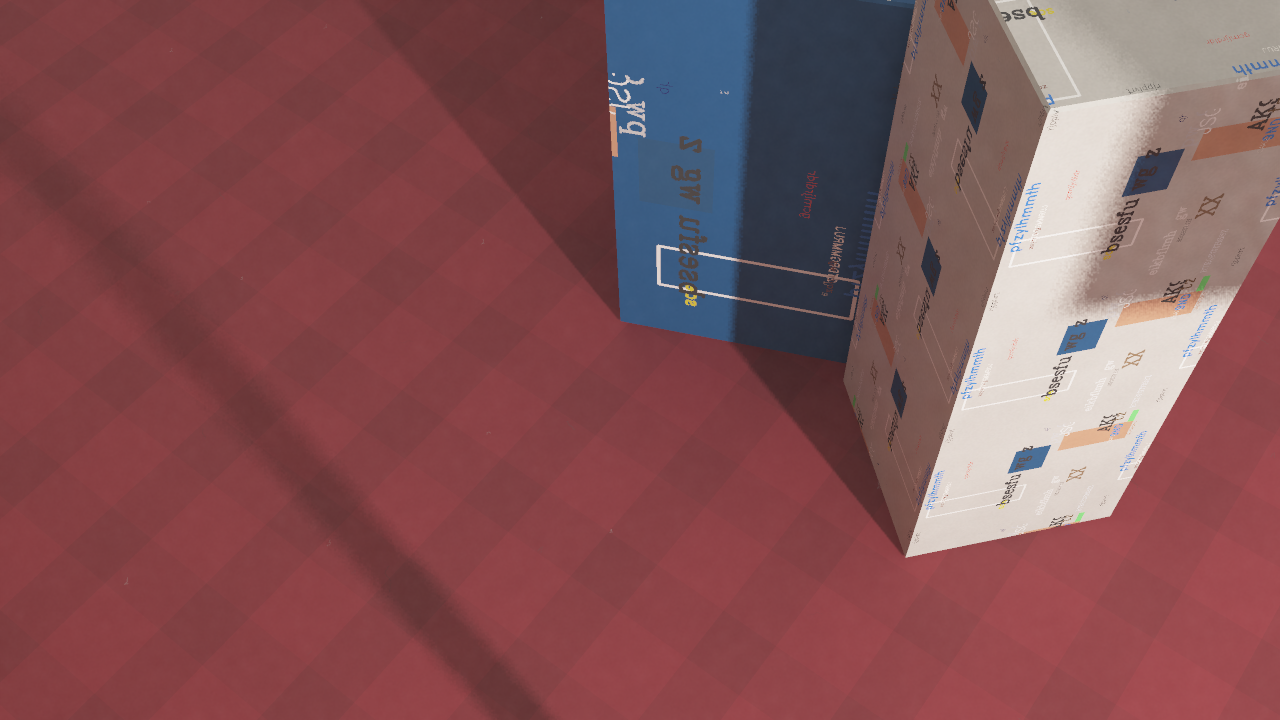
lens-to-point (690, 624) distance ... 432 mm
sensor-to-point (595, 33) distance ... 583 mm
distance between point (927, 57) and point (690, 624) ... 191 mm
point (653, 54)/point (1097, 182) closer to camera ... point (1097, 182)
